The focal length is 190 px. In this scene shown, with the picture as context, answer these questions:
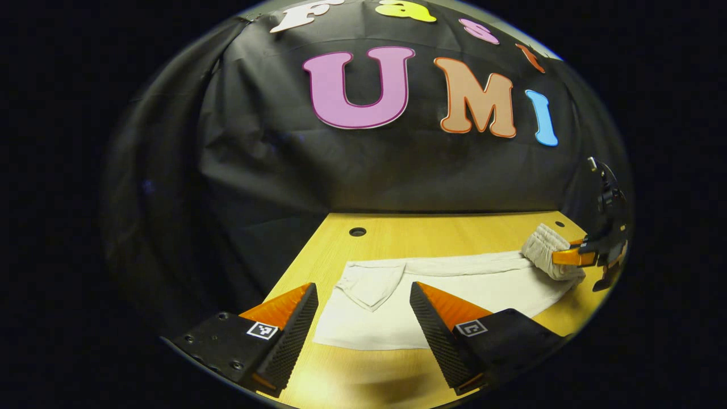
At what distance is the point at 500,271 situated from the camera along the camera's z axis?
332 mm

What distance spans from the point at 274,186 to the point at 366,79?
1.738ft

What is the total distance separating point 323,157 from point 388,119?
253 millimetres

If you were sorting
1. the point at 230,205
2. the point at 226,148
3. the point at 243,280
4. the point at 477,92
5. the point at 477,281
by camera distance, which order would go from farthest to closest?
1. the point at 243,280
2. the point at 230,205
3. the point at 226,148
4. the point at 477,92
5. the point at 477,281

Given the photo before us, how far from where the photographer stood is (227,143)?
503 mm

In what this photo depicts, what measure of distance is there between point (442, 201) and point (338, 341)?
1.968ft

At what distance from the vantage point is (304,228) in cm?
73.8

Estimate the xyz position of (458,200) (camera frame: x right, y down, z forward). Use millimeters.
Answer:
(365, -32, 620)

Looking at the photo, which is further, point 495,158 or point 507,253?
point 495,158

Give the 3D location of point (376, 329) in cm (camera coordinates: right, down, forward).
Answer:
(2.5, 24.5, 25.2)

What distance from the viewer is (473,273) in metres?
0.353

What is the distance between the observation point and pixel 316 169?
1.968 ft

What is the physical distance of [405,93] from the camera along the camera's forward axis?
0.441m

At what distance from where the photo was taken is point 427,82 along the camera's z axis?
41.3 cm

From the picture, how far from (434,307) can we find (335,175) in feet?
1.886

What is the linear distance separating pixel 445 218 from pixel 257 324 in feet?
2.280

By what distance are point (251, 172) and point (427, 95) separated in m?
0.682

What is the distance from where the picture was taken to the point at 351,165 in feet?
1.945

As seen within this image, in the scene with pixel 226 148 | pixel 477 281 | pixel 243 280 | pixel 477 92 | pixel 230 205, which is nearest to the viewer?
pixel 477 281

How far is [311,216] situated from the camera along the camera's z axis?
0.710m

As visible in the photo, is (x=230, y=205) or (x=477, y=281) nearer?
(x=477, y=281)

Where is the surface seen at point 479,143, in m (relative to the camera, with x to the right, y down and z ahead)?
(0.407, -0.253, 0.498)
